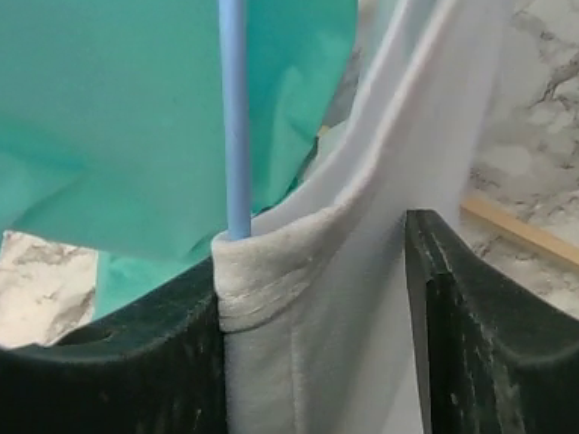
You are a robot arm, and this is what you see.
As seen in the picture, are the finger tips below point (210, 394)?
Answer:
No.
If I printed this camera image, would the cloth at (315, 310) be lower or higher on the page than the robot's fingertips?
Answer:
In the camera image, the cloth at (315, 310) appears lower than the robot's fingertips.
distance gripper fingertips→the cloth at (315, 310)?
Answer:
I estimate 28 millimeters.
